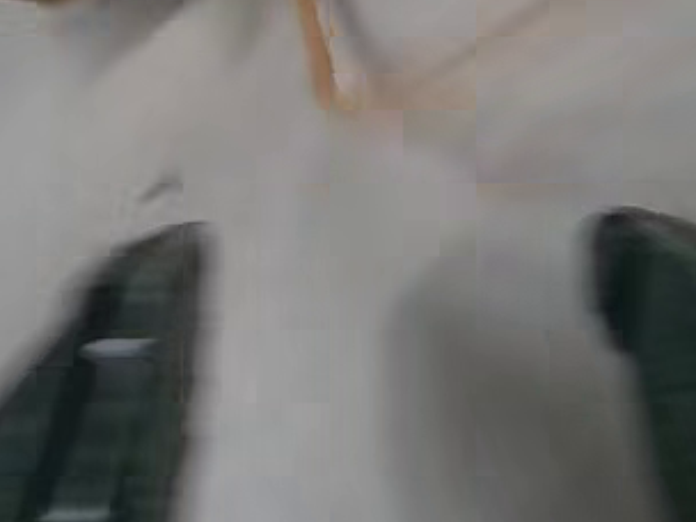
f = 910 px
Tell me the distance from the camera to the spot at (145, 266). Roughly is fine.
~0.09m
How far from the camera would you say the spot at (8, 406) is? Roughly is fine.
~0.07m
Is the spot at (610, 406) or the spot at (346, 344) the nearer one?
the spot at (610, 406)
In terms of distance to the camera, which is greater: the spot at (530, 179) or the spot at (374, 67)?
the spot at (374, 67)
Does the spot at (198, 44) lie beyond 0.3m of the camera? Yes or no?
no
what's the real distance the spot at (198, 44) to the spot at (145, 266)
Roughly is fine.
~0.08m
